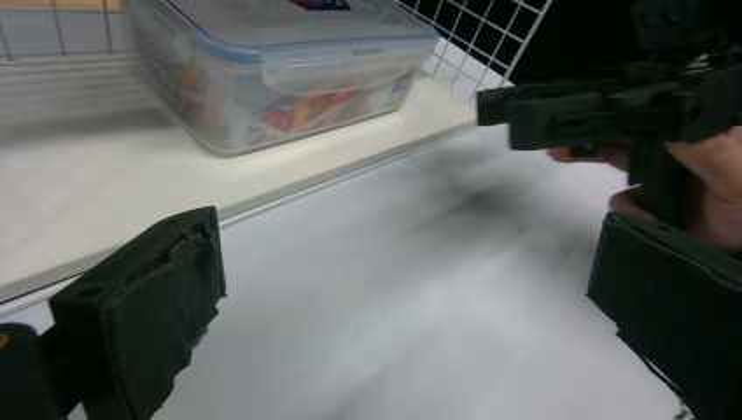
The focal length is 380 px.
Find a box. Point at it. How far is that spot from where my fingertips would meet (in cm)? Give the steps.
Where the fingertips would meet: pixel (403, 235), depth ~ 11.4 cm
Box: pixel (280, 70), depth ~ 19.3 cm
Ahead = object depth - fingertip depth = 19.3 - 11.4 = 7.9 cm
Right of the fingertips ~ -5.6 cm
Down from the fingertips ~ -7.8 cm
Straight-line distance = sqrt(ahead**2 + right**2 + down**2) = sqrt(7.9**2 + (-5.6)**2 + (-7.8)**2) = 12.4 cm
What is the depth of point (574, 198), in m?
0.355
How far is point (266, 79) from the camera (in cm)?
19.2
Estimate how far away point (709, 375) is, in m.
0.064
